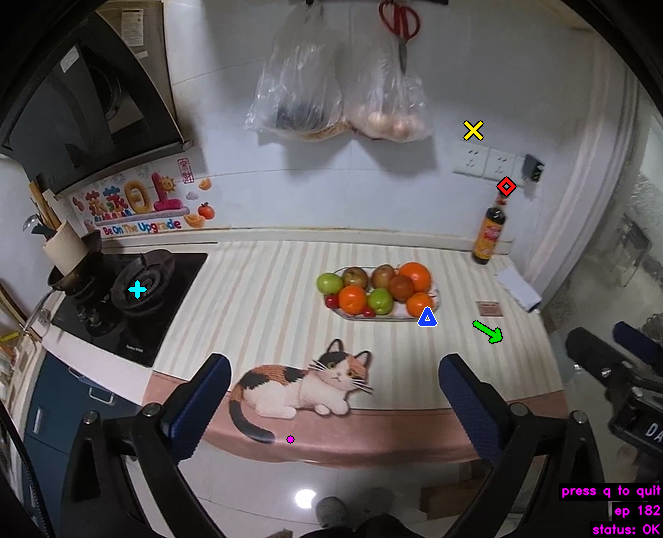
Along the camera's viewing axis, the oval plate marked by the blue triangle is 53.1 cm out.
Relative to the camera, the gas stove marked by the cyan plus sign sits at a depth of 60.4 cm.
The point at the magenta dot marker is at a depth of 38.5 cm.
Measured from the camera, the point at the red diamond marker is 55.7 cm away.
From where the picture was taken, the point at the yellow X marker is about 46.7 cm away.
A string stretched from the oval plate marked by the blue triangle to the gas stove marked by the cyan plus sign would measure 80.6 cm.
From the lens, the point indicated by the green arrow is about 50.8 cm away.
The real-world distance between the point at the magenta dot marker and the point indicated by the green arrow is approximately 51.3 cm.
